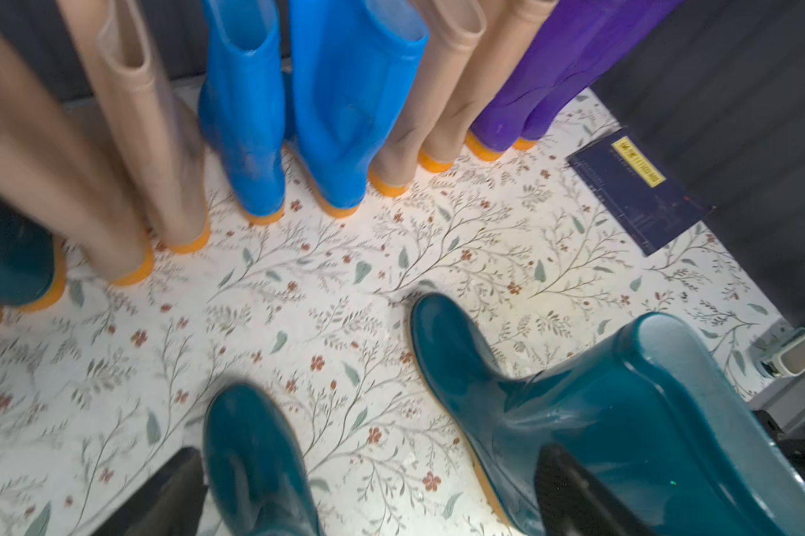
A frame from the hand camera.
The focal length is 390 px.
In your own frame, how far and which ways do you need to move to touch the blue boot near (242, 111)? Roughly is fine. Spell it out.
Ten centimetres to the left / three centimetres up / twenty-seven centimetres forward
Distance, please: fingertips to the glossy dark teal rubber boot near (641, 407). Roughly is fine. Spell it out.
Twenty centimetres
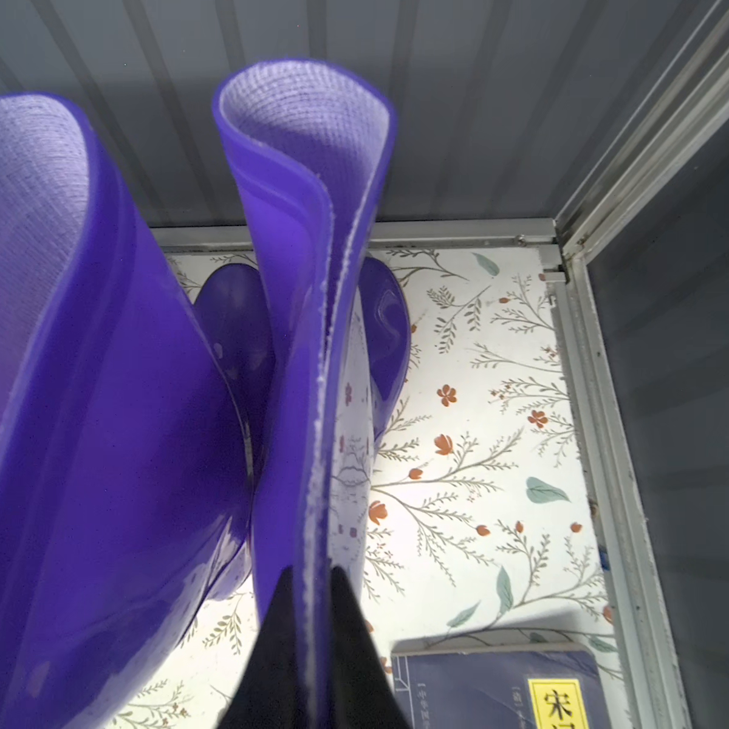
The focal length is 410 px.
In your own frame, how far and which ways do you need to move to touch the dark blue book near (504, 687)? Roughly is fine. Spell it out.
Twelve centimetres to the right / twenty-one centimetres down / nine centimetres forward
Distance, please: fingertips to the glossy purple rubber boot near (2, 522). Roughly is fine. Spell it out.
Seven centimetres
